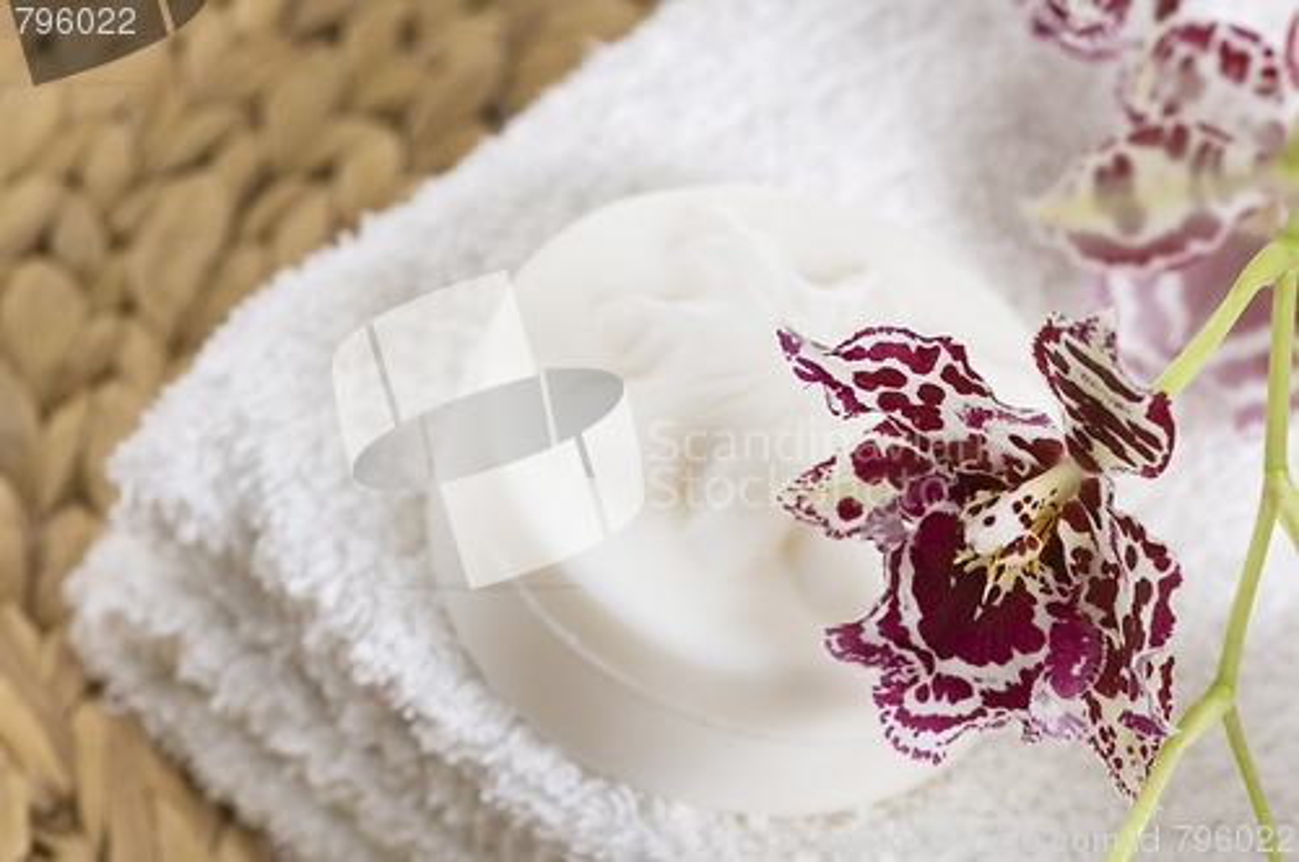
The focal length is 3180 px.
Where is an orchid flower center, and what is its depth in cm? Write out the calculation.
Pixel: (1017, 523)
Edge pixels: (967, 569), (1076, 466)
Apparent size = sqrt((1076 - 967)^2 + (569 - 466)^2) = 150 px
True size: about 1.6 cm
Distance from the camera = focal length * true size / apparent size = 3180 * 1.6 / 150 = 33.9 cm
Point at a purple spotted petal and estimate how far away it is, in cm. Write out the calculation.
Pixel: (1126, 632)
Edge pixels: (1102, 494), (1139, 788)
Apparent size = sqrt((1139 - 1102)^2 + (788 - 494)^2) = 296 px
True size: about 3.1 cm
Distance from the camera = focal length * true size / apparent size = 3180 * 3.1 / 296 = 33.3 cm
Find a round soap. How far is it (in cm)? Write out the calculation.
Pixel: (710, 517)
Edge pixels: (674, 793), (762, 190)
Apparent size = sqrt((762 - 674)^2 + (793 - 190)^2) = 609 px
True size: about 7.2 cm
Distance from the camera = focal length * true size / apparent size = 3180 * 7.2 / 609 = 37.6 cm
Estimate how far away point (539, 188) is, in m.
0.433
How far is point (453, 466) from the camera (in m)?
0.386
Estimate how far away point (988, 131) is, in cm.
45.5
